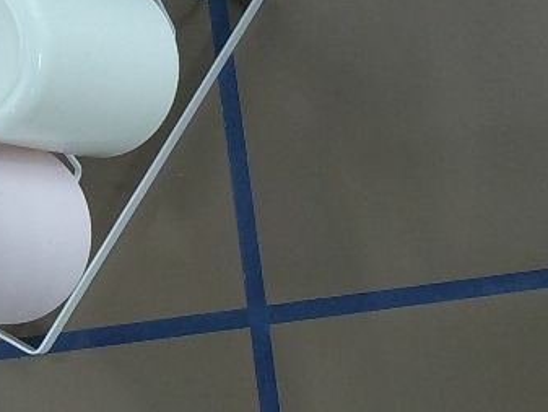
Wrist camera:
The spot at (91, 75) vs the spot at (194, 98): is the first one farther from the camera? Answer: No
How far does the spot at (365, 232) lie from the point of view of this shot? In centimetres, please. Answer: 39.3 cm
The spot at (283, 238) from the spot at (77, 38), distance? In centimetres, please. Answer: 16.8 cm
